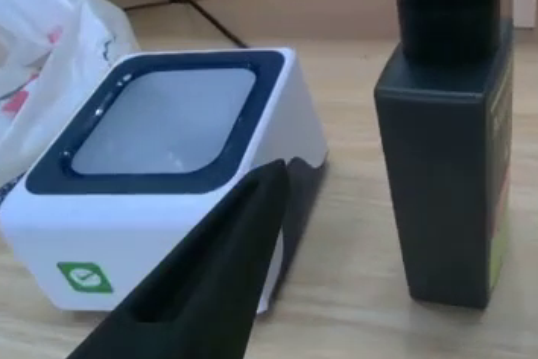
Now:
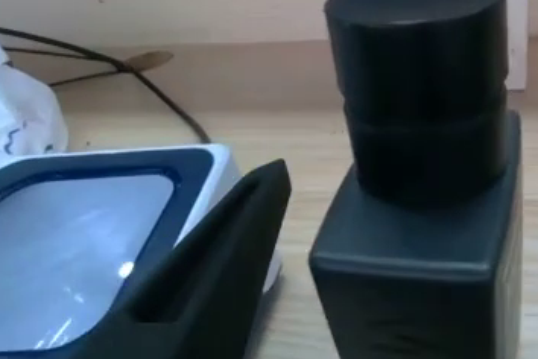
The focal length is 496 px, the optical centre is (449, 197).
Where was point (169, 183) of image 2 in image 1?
[252, 75]
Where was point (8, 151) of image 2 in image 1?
[106, 58]
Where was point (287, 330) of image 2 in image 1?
[333, 198]
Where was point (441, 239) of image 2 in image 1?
[455, 82]
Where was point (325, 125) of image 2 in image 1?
[358, 50]
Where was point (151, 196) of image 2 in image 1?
[239, 84]
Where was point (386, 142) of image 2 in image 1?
[424, 21]
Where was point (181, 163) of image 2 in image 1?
[260, 61]
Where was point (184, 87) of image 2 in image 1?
[234, 16]
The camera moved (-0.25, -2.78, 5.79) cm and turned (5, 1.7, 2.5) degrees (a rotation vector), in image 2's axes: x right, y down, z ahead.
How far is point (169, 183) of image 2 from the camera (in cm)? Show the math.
Match in image 1: (252, 75)
Lens distortion: small
Corrected for the turn = (252, 75) rotated by (-5, -1.7, -2.5) degrees = (234, 128)
Parallax in x = 234 - 169 = 65 px
Pixels from centre = 234 - 449 = -215 px
Depth = (focal length * move right - pixels from centre * move ahead) / parallax = (496 * (-0.25) - (-215) * 5.79) / 65 = (-124 - (-1244.85)) / 65 = 1120.85 / 65 = 17.2 cm
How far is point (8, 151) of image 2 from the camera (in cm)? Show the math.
Match in image 1: (106, 58)
Lens distortion: small
Corrected for the turn = (106, 58) rotated by (-5, -1.7, -2.5) degrees = (86, 117)
Parallax in x = 86 - 8 = 78 px
Pixels from centre = 86 - 449 = -363 px
Depth = (focal length * move right - pixels from centre * move ahead) / parallax = (496 * (-0.25) - (-363) * 5.79) / 78 = (-124 - (-2101.77)) / 78 = 1977.77 / 78 = 25.4 cm
